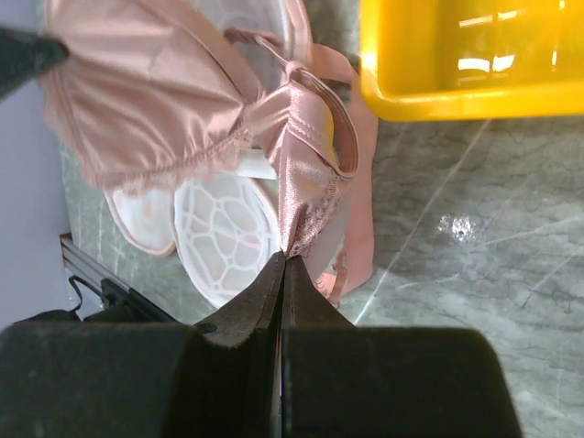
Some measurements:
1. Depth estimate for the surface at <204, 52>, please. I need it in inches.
approx. 9 in
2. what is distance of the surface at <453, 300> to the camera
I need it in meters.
approx. 0.23 m
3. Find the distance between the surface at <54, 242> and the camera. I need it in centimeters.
approx. 72 cm
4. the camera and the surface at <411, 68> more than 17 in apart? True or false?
false
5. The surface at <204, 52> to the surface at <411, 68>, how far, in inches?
approx. 5 in
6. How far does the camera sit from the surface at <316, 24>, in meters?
approx. 0.25 m
